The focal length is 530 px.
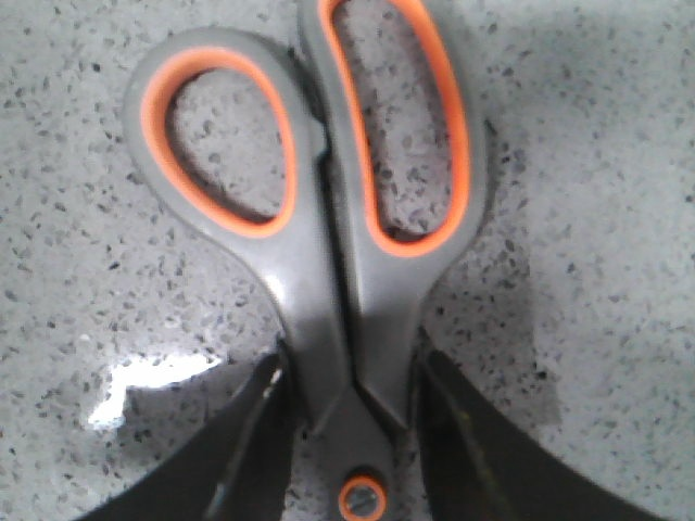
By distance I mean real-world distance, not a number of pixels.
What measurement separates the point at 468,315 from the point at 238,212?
0.061 meters

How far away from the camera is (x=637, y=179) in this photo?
0.434ft

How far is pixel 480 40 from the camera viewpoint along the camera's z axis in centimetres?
13.1

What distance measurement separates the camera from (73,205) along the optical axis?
0.411ft

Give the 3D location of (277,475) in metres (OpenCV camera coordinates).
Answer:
(-0.014, 0.043, 0.102)

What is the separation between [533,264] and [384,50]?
63 millimetres

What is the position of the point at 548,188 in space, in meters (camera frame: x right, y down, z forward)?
(0.048, -0.015, 0.131)

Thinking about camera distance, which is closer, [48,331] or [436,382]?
[436,382]

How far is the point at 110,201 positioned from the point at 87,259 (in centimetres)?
1.5

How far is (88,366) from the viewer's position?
12.5 centimetres

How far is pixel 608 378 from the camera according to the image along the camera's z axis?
0.131 meters

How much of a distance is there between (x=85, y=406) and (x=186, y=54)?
8.3 cm

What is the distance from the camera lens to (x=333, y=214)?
12.2cm

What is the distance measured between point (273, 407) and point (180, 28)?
9.0 cm

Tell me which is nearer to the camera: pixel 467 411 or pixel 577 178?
pixel 467 411

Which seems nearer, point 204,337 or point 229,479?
point 229,479

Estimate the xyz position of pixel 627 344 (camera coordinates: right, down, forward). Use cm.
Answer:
(6.8, 2.3, 13.2)

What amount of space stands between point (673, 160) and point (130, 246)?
13.4cm

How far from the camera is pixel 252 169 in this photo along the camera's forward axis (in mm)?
126

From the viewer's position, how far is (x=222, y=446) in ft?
0.260

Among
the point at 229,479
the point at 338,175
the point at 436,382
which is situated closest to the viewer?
the point at 229,479

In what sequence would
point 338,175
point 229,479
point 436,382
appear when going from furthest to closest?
point 338,175
point 436,382
point 229,479

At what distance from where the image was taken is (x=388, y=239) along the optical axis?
119mm
